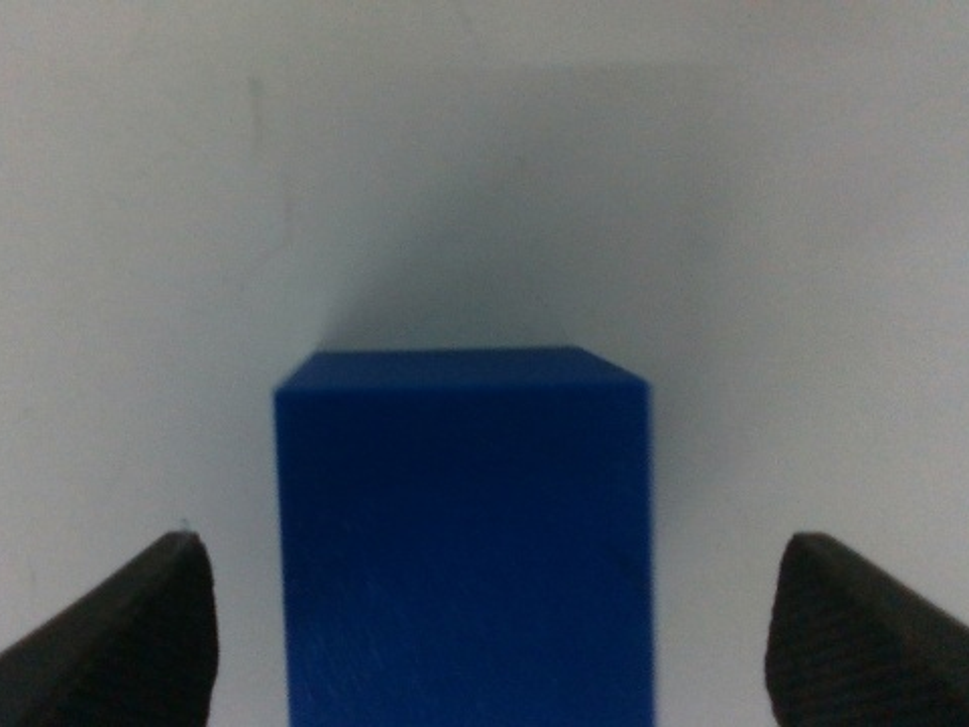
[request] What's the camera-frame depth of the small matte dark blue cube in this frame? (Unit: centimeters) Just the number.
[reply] 11.4
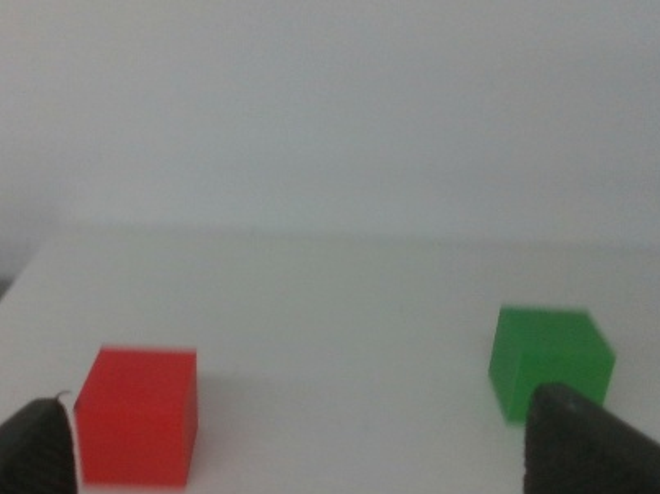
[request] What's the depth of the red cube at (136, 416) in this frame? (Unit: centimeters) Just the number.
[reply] 34.0
